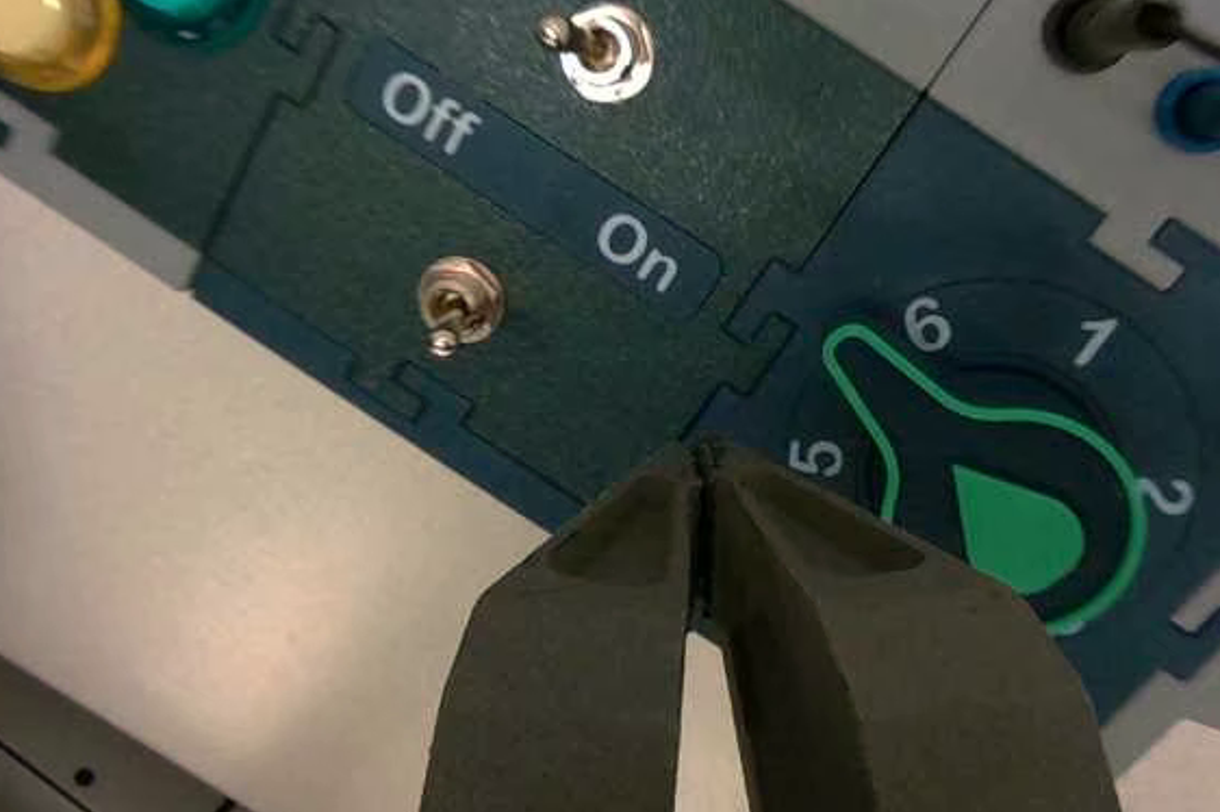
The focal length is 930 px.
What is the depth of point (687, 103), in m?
0.163
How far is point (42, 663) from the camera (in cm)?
33.2
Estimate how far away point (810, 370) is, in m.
0.171
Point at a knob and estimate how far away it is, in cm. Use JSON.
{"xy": [997, 483], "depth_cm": 14.8}
